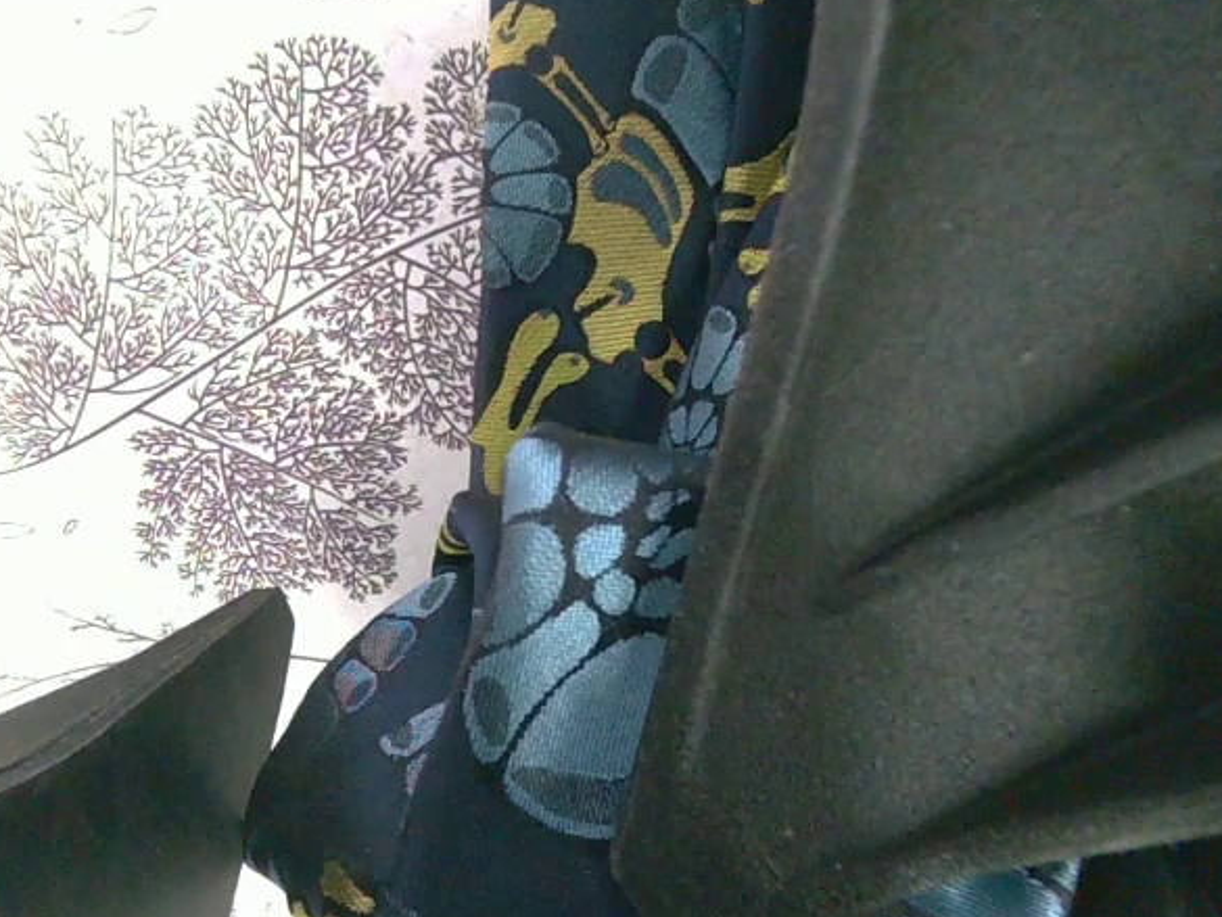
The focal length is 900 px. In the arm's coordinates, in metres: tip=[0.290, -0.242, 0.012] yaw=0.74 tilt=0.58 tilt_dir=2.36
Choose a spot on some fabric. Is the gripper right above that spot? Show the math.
Fabric: pixel (437, 796)
Spot straight below the gripper: (549, 611)
Offset right in the picture ≈ -0.009 m
Offset up in the picture ≈ 0.008 m (measured in the arm's xy plane; from this camera angle, the point appears below the landing spot)
Picture right, in the arm's axes = (cos(yaw), sin(yaw)) = (cos(0.74), sin(0.74)) = (0.738, 0.674)
Picture up, in the arm's axes = (-sin(yaw), cos(yaw)) = (-0.674, 0.738)
Move = offset right · picture right + offset up · picture up = -0.009 · (0.738, 0.674) + 0.008 · (-0.674, 0.738) = (-0.012, 0.000) m
Goal = tip + move = (0.290, -0.242) + (-0.012, 0.000) = (0.278, -0.242) m
Distance to move = √((-0.012)² + 0.000²) = 0.012 m
Lined up (within 0.02 m)? 0.012 < 0.02, so yes
